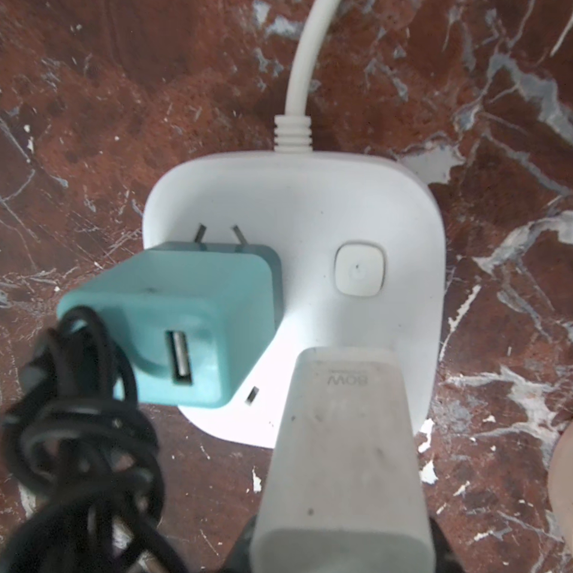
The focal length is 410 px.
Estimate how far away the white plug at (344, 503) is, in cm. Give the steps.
Real size ≈ 3.0 cm
Edge pixels: (260, 503), (424, 503)
Apparent size = 424 − 260 = 164 px
Distance = focal length × real size ÷ apparent size = 410 × 3.0 ÷ 164 = 7.5 cm
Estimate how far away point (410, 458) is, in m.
0.082
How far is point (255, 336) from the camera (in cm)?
10.9
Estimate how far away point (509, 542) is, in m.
0.189
